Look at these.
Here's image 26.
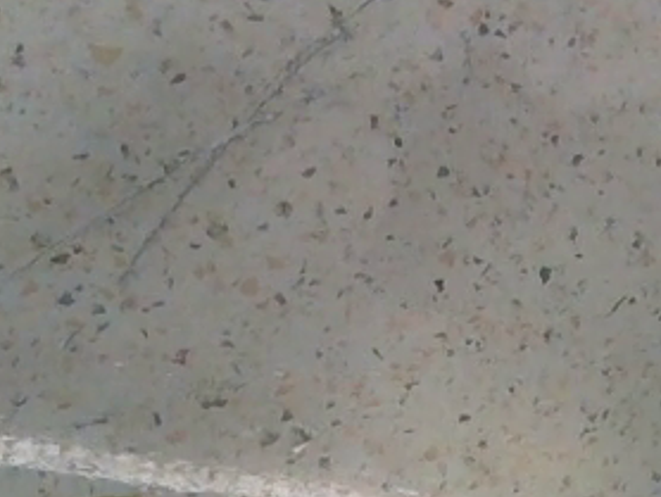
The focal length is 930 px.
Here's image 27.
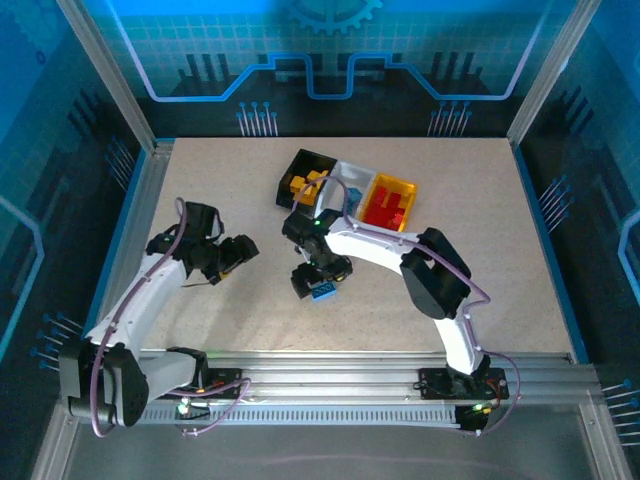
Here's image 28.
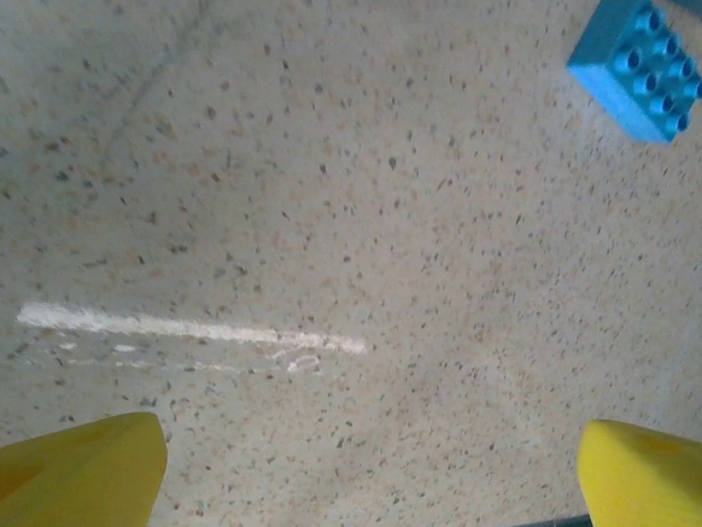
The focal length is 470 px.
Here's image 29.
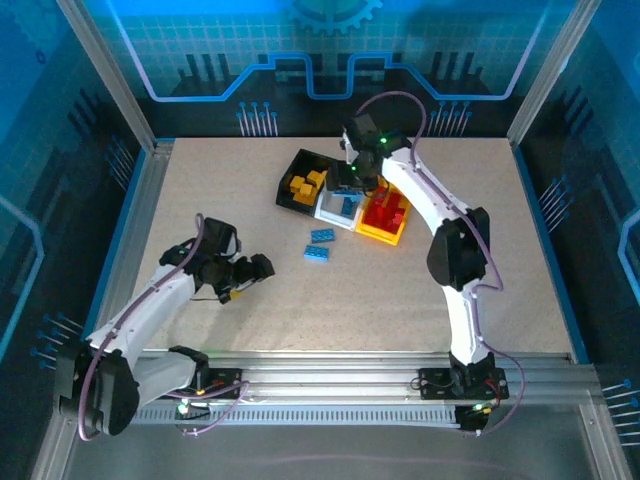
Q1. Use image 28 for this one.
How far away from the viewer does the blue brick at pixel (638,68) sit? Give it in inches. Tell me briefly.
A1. Approximately 7.2 inches.

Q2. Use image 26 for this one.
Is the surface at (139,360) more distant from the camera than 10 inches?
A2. No

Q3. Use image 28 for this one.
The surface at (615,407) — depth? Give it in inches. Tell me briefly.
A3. 12.1 inches, roughly.

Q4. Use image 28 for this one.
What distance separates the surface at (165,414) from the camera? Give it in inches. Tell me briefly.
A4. Estimated at 6.6 inches.

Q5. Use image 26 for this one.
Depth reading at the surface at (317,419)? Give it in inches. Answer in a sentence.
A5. It's about 8.4 inches away.

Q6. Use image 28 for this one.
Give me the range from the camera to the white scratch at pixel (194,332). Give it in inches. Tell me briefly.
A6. Approximately 6.4 inches.

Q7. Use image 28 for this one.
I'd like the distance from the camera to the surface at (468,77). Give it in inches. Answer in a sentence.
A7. Its depth is about 7.0 inches.

